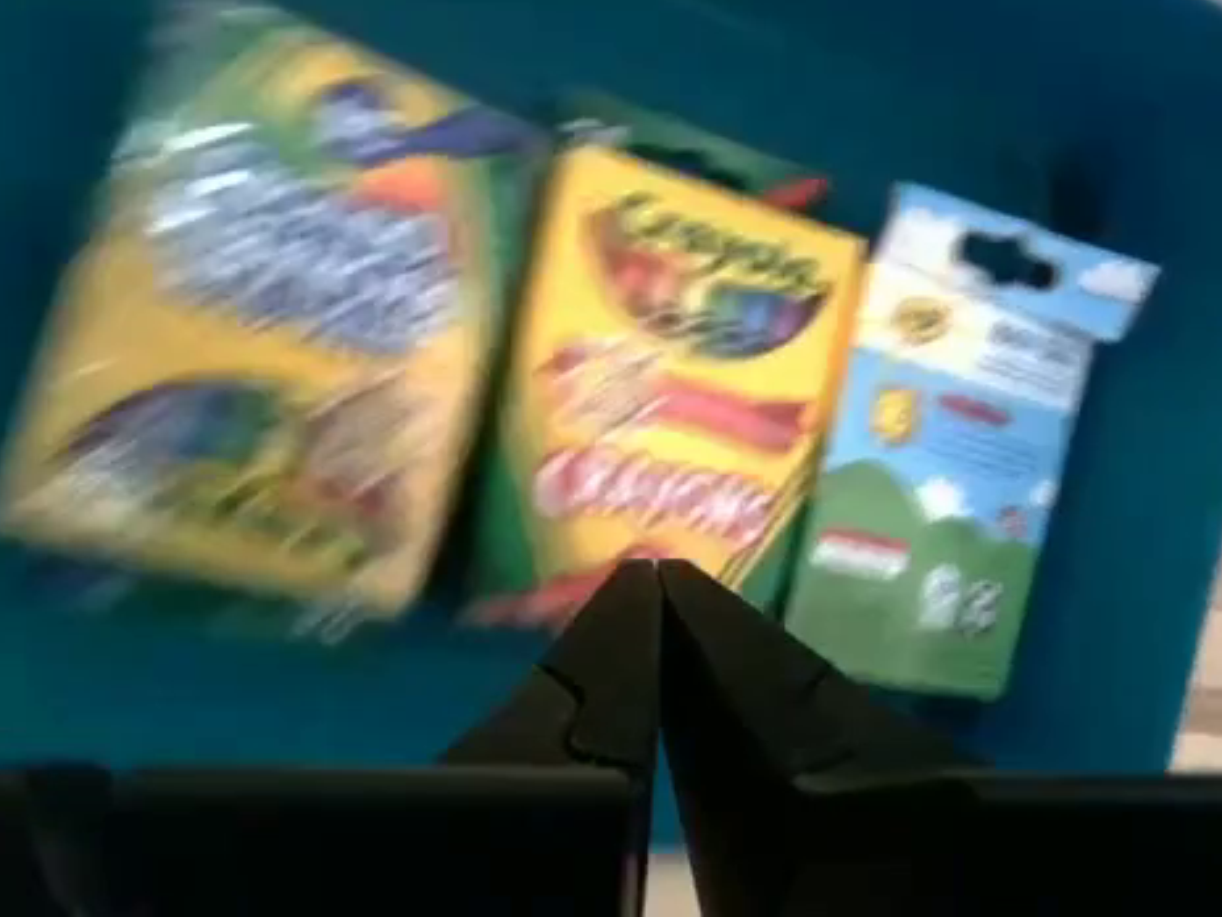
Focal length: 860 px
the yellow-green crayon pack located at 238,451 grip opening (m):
0.07
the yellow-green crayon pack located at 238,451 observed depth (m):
0.15
